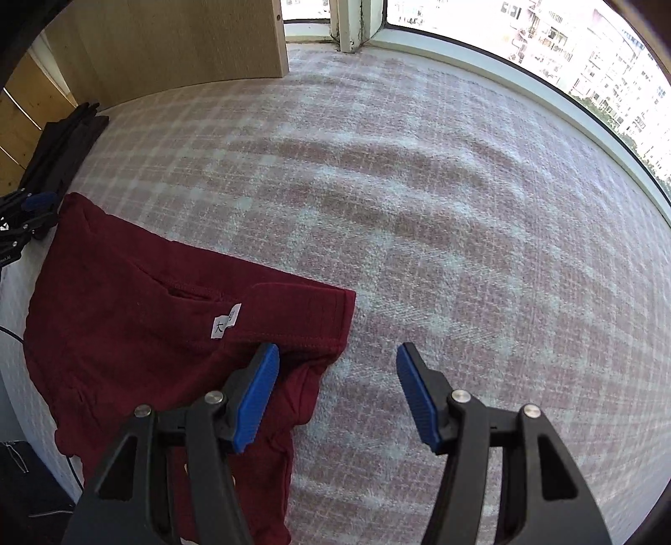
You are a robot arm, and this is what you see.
**What's the spatial distance between the surface at (308,112) and the red garment at (139,318) in centimeters?**
20.8

**The surface at (325,396) from the surface at (345,498), distance in centimeters?**
7.0

**camera to the red garment at (139,318) distance pls
In centimeters, please.**
14.1

**How far does the surface at (315,367) lie from the point of view of this shot in centimeters?**
13.1

**Check: the surface at (308,112) nearer than 8 cm to camera?**
No.

